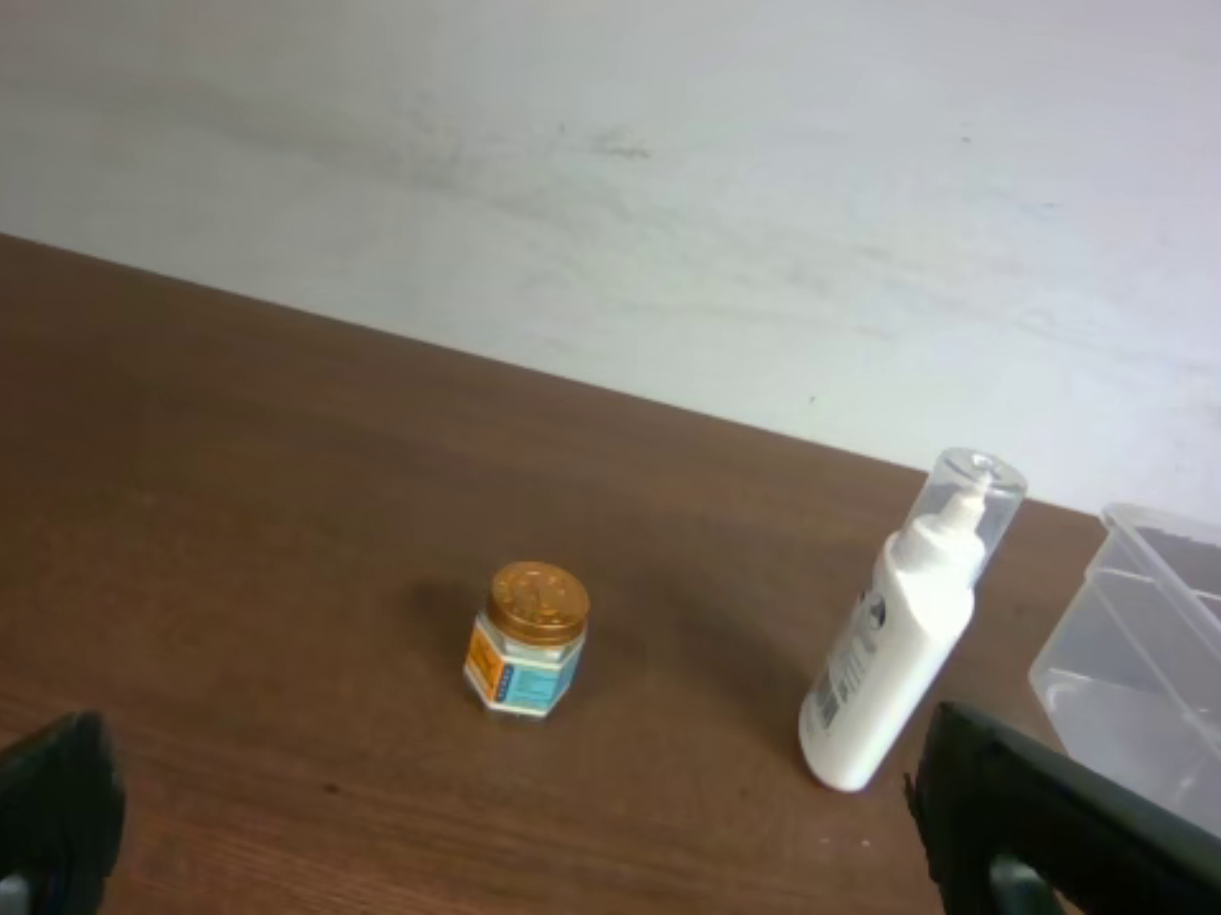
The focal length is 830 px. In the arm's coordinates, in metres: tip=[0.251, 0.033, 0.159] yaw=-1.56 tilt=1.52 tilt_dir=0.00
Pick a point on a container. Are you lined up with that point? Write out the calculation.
Container: at (1196, 646)
Going straight down, the gripper lands: below the picture
Offset right in the picture ≈ 0.273 m
Offset up in the picture ≈ 0.164 m
Picture right, in the arm's axes = (cos(yaw), sin(yaw)) = (cos(-1.56), sin(-1.56)) = (0.011, -1.000)
Picture up, in the arm's axes = (-sin(yaw), cos(yaw)) = (1.000, 0.011)
Move = offset right × picture right + offset up × picture up = 0.273 × (0.011, -1.000) + 0.164 × (1.000, 0.011) = (0.167, -0.271) m
New position = tip + move = (0.251, 0.033) + (0.167, -0.271) = (0.418, -0.238) m
Distance to move = √(0.167² + (-0.271)²) = 0.318 m
Lined up (within 0.02 m)? 0.318 ≥ 0.02, so no
